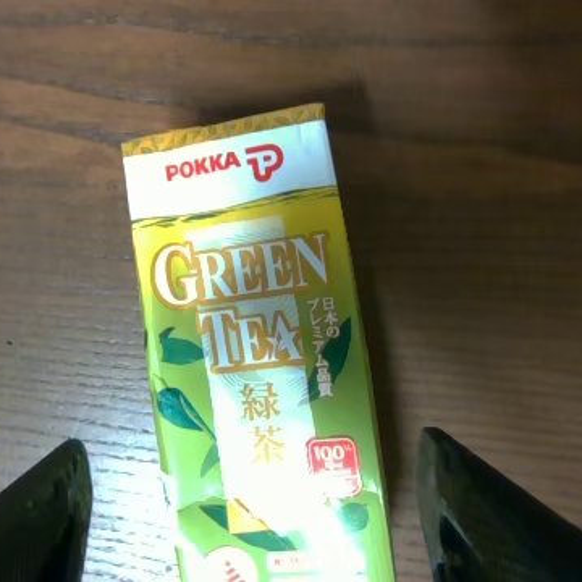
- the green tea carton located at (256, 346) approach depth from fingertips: 4 centimeters
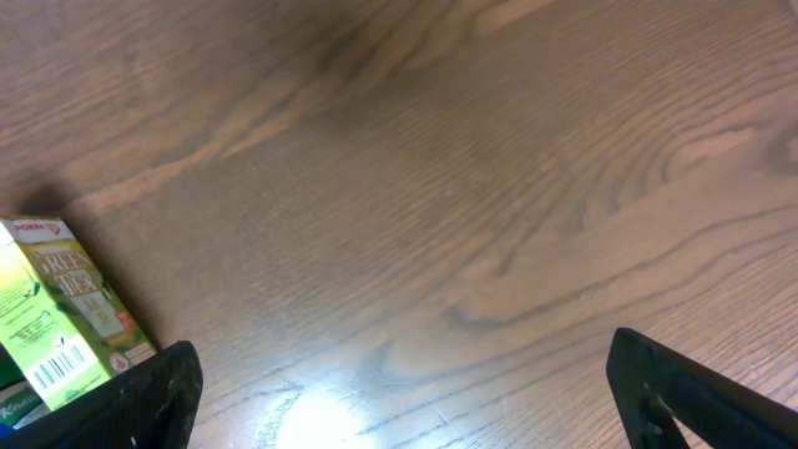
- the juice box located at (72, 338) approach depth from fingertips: 11 centimeters
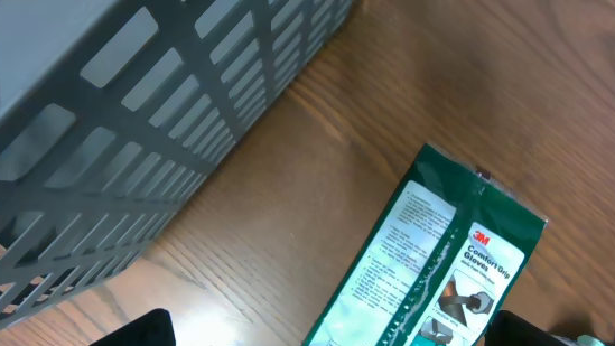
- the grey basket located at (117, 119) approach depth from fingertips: 5 centimeters
